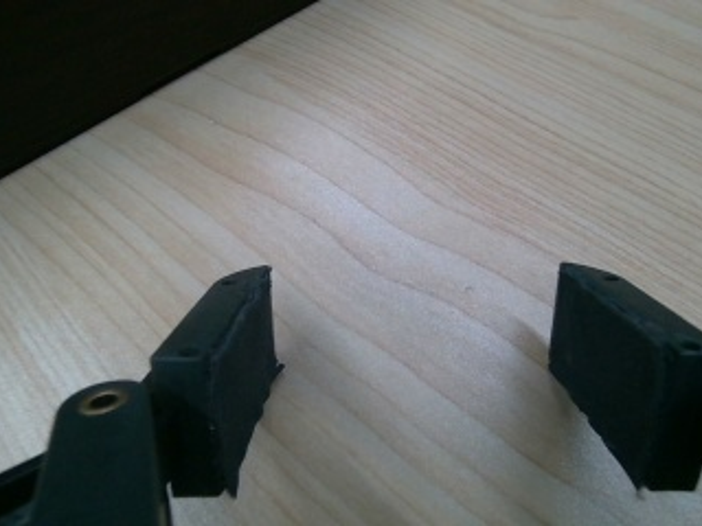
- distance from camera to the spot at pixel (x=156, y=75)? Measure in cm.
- It's roughly 15 centimeters from the lens.
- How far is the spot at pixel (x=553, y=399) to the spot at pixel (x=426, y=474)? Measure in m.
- ~0.03 meters
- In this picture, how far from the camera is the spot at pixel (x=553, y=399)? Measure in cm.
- Somewhere near 10 centimeters.
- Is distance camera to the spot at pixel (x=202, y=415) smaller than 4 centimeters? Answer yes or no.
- no
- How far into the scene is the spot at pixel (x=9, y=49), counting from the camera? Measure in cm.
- Depth: 12 centimeters.
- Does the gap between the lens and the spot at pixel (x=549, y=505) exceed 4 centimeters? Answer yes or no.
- yes
